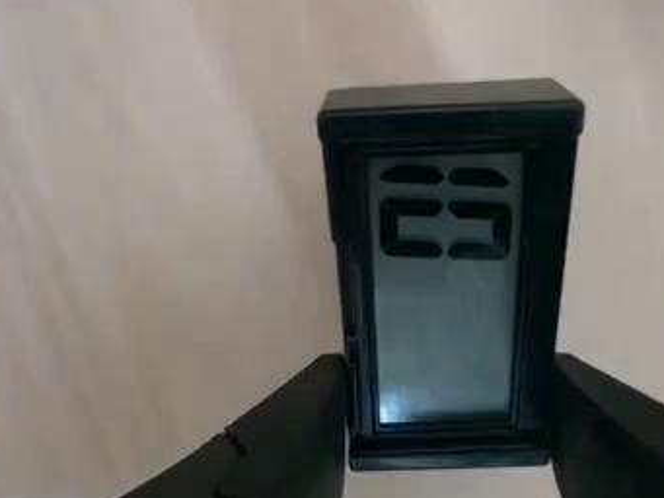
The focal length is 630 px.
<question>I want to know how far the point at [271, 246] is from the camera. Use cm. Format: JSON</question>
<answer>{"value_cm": 14}</answer>
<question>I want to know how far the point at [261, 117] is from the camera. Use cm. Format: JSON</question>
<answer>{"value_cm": 14}</answer>
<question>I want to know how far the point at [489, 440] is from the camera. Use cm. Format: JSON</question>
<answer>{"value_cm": 10}</answer>
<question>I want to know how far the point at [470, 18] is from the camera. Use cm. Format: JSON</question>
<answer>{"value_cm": 14}</answer>
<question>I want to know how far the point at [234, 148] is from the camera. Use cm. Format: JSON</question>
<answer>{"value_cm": 14}</answer>
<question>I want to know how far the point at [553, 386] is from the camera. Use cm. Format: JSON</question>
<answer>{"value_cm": 10}</answer>
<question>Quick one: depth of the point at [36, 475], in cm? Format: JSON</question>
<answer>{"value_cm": 13}</answer>
